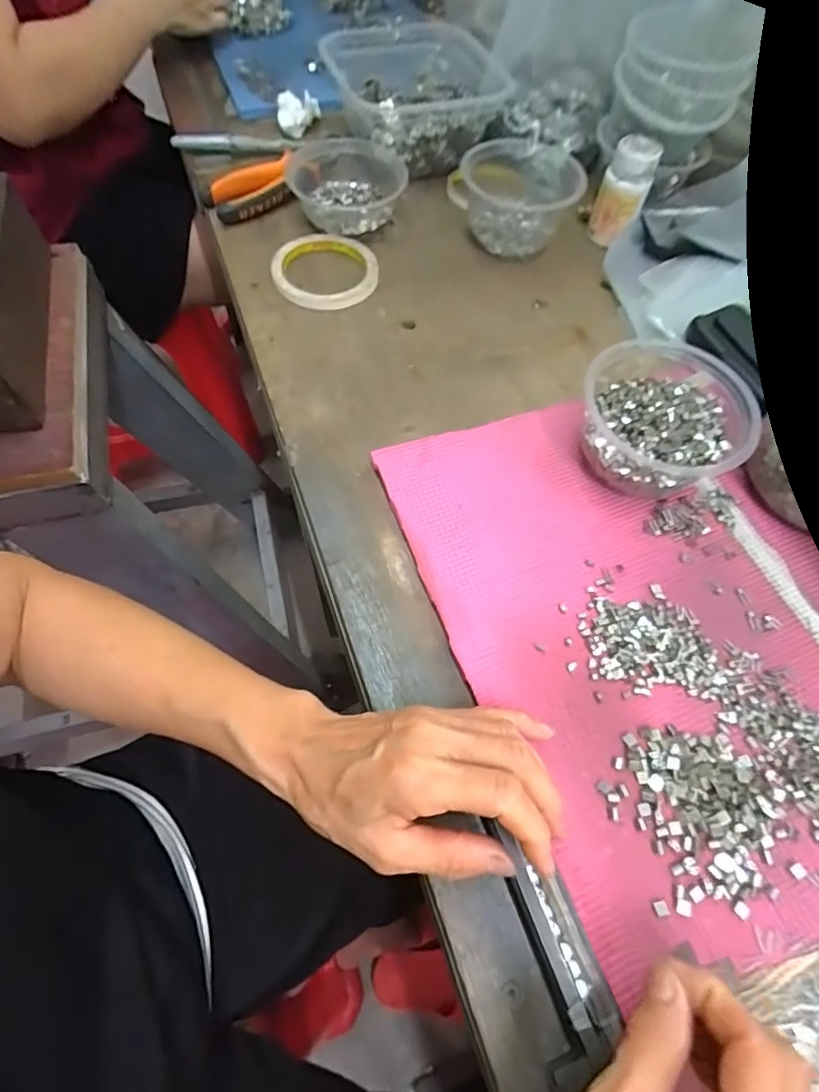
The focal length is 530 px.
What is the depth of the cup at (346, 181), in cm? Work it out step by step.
Opposite edges: (285, 179), (408, 179)
Physical size ~ 12.3 cm
Size in pixels = 408 - 285 = 123 px
Depth = focal length * physical size / size in pixels = 530 * 12.3 / 123 = 53.0 cm
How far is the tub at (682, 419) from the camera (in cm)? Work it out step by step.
Opposite edges: (581, 422), (761, 421)
Physical size ~ 13.0 cm
Size in pixels = sqrt((761 - 581)**2 + (422 - 421)**2) = 180 px
Depth = focal length * physical size / size in pixels = 530 * 13.0 / 180 = 38.3 cm
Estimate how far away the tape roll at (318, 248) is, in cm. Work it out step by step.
Opposite edges: (270, 273), (379, 273)
Physical size ~ 10.2 cm
Size in pixels = 379 - 270 = 109 px
Depth = focal length * physical size / size in pixels = 530 * 10.2 / 109 = 49.6 cm
